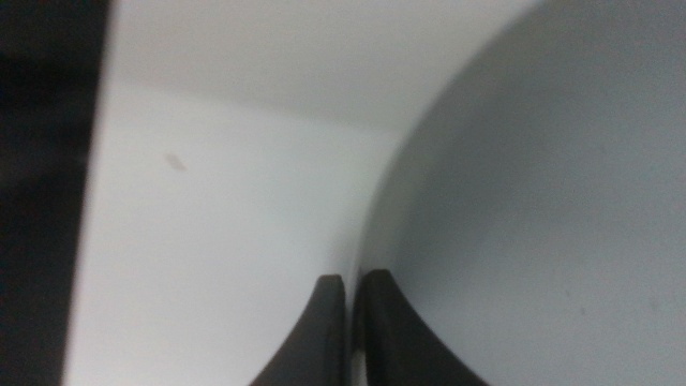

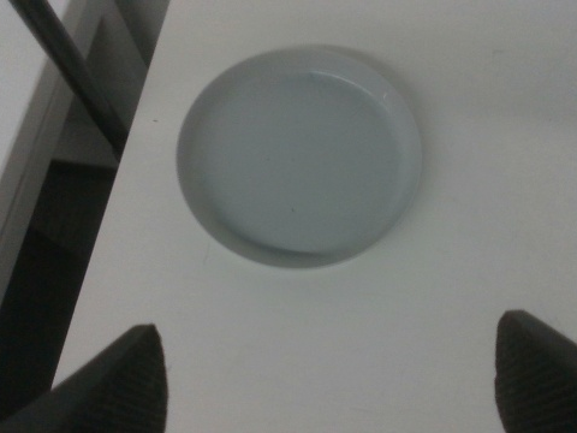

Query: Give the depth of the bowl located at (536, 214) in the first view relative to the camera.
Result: About 5.1 in.
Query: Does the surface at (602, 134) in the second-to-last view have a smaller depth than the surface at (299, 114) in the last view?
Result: Yep.
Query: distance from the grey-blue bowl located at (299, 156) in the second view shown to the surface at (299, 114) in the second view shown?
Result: About 1.5 in.
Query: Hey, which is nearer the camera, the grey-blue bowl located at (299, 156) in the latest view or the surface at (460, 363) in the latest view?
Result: The surface at (460, 363) in the latest view.
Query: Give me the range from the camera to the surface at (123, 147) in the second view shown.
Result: About 18.0 in.
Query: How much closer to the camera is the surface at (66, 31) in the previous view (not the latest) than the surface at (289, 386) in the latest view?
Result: 9.9 in.
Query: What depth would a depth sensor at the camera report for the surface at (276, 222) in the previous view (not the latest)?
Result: About 4.8 in.
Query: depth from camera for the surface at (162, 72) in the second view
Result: About 18.1 in.
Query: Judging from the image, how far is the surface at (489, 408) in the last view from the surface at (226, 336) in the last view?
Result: About 7.1 in.
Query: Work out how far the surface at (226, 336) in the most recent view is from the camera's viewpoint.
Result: About 14.9 in.
